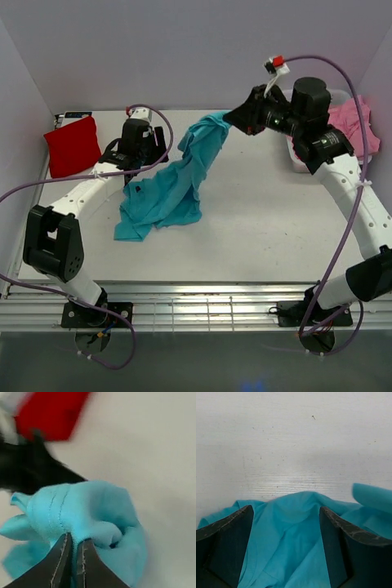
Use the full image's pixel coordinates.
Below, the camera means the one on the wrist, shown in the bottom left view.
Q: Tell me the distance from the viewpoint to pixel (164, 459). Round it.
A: 0.60 meters
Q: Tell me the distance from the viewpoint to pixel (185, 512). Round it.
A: 0.53 meters
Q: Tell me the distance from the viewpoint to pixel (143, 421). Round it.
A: 0.67 meters
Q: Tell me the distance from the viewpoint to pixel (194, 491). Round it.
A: 0.54 meters
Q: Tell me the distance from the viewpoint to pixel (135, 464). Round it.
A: 0.62 meters
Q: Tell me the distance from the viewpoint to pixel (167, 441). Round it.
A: 0.62 meters
